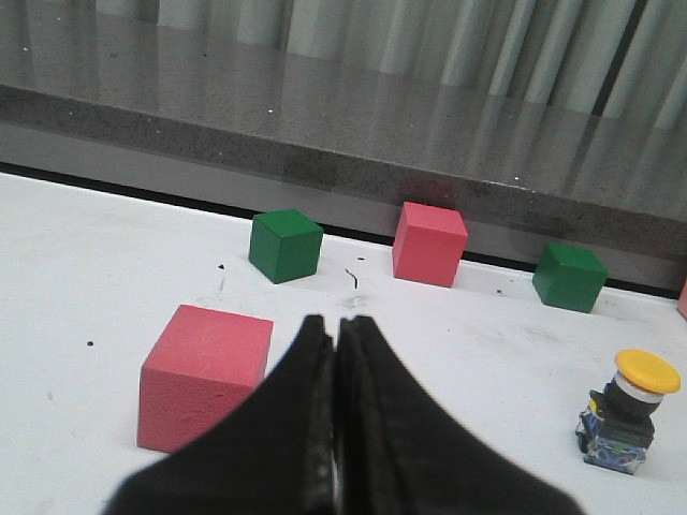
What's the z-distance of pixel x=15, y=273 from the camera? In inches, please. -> Pixel x=15, y=273 sits about 16.7 inches away.
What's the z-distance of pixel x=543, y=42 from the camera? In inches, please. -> Pixel x=543, y=42 sits about 43.3 inches away.
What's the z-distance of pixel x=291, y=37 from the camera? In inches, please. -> Pixel x=291, y=37 sits about 44.0 inches away.
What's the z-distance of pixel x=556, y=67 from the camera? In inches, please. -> Pixel x=556, y=67 sits about 43.9 inches away.
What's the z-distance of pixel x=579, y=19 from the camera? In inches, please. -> Pixel x=579, y=19 sits about 42.6 inches away.
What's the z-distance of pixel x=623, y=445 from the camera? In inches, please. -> Pixel x=623, y=445 sits about 13.5 inches away.
